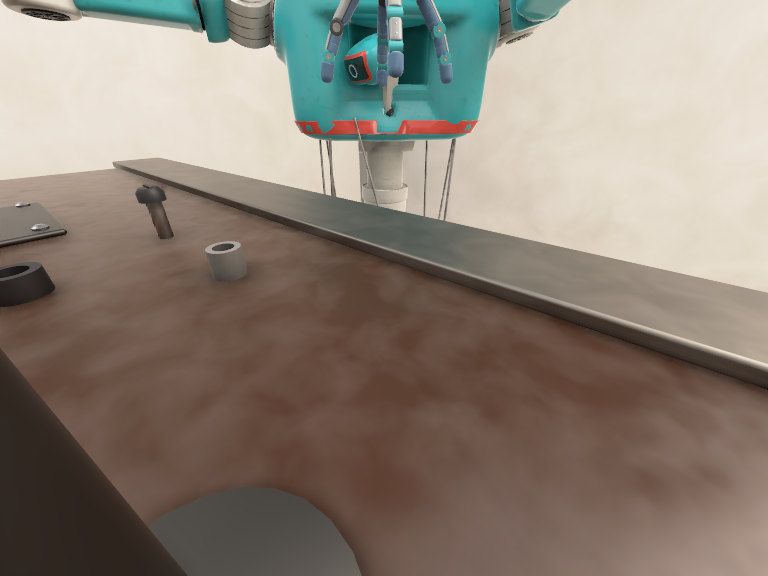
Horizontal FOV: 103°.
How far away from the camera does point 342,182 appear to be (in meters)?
2.523

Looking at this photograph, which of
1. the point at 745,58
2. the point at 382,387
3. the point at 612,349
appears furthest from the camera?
the point at 745,58

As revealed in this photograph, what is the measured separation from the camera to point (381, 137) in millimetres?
680

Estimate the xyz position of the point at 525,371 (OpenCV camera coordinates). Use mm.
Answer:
(85, 50, 184)

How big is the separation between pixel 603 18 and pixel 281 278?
8.729ft

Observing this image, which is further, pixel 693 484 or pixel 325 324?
pixel 325 324

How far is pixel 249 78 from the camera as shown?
173.6 centimetres

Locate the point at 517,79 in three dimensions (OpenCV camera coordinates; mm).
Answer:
(977, -1526, 2232)

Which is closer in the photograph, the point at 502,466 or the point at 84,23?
the point at 502,466

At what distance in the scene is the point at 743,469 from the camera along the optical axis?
0.439ft

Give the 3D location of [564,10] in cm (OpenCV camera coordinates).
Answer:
(114.6, -176.2, 193.7)

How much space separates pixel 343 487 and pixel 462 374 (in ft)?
0.295

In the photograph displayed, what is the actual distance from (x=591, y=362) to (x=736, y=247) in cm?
264.6

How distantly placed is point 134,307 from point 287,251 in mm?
145

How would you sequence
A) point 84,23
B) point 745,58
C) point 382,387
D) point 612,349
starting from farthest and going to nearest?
point 745,58 → point 84,23 → point 612,349 → point 382,387

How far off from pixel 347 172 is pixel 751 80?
241.9 cm

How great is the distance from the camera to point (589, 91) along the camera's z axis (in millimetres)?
2011

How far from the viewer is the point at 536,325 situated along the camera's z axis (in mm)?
224

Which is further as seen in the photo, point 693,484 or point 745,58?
point 745,58

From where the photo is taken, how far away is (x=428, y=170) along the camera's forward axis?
9.731 feet

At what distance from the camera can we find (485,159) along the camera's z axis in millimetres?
2592

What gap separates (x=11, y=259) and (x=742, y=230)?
2965 millimetres

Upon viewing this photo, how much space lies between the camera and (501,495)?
0.125m
